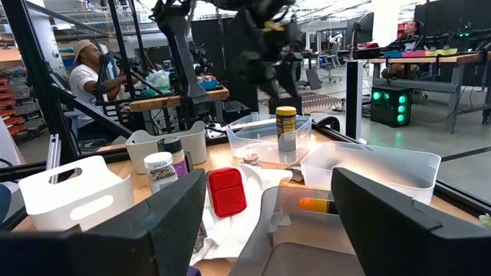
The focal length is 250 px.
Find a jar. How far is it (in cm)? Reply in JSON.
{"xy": [161, 171], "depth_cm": 39.9}
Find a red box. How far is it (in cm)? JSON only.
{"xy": [225, 187], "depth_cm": 35.9}
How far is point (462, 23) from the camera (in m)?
3.27
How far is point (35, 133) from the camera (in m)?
4.48
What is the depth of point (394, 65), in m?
3.65
